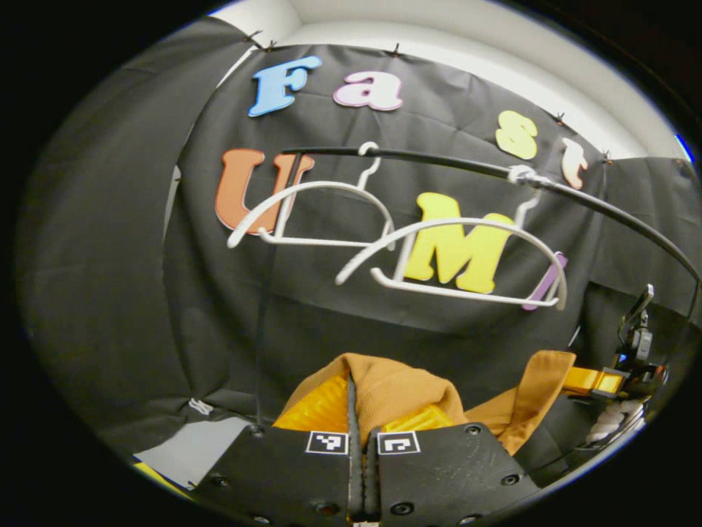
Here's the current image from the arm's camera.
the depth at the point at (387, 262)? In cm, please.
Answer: 65.0
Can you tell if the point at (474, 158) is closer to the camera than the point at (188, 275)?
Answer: yes
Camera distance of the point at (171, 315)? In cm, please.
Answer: 69.6
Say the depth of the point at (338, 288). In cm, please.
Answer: 66.7
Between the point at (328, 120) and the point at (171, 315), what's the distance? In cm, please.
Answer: 95.3
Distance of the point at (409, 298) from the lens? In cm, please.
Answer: 66.2
